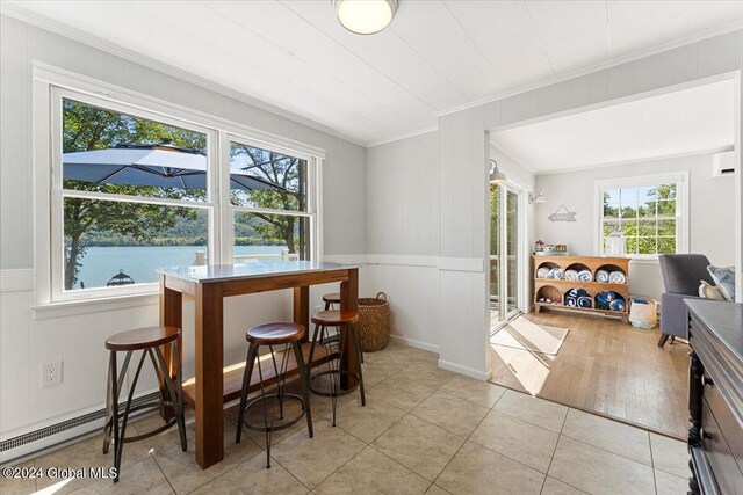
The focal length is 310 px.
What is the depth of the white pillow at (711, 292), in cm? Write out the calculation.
Opposite edges: (698, 290), (724, 295)
True size ≈ 24.7 cm
Apparent size = √((724 − 698)² + (295 − 290)²) = 26 px
Distance from the camera = focal length × true size ÷ apparent size = 310 × 24.7 ÷ 26 = 294.5 cm
